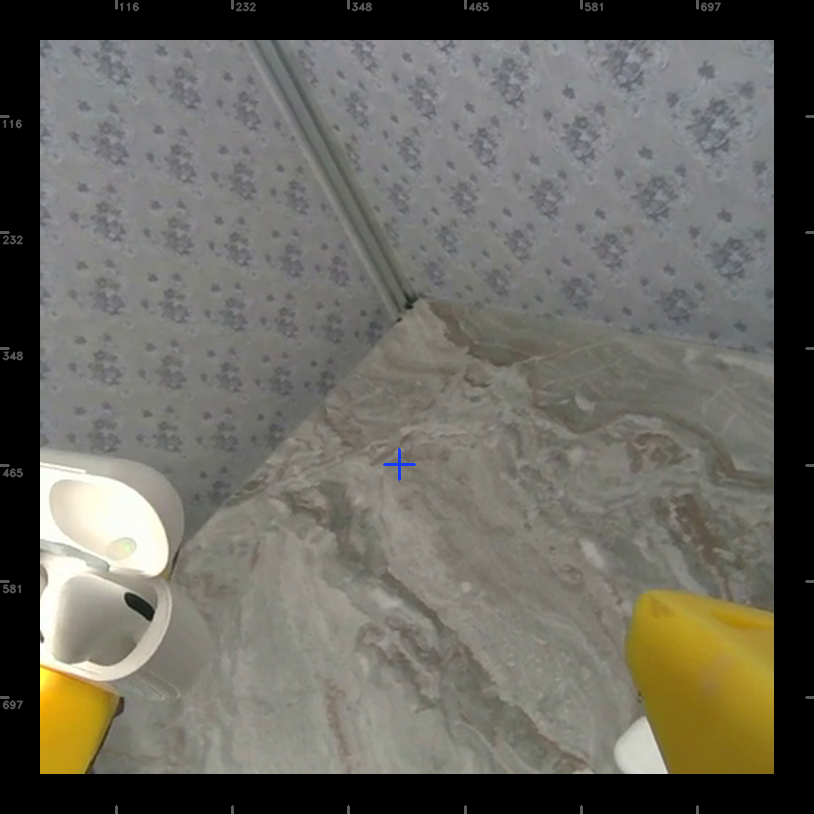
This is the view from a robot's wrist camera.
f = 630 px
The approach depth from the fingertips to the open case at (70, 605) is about 17 millimetres.
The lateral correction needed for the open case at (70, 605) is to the left.
